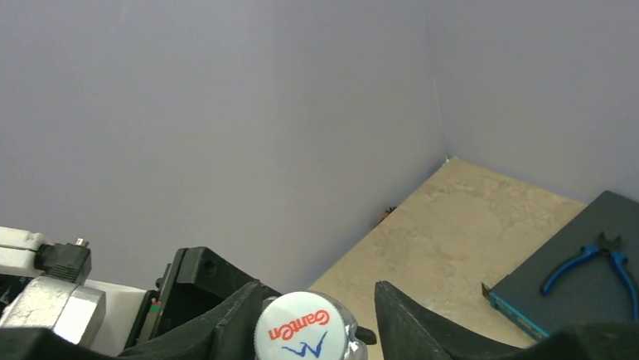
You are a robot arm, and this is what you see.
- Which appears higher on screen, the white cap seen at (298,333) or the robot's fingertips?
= the robot's fingertips
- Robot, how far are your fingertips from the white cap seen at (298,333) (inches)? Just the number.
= 1.0
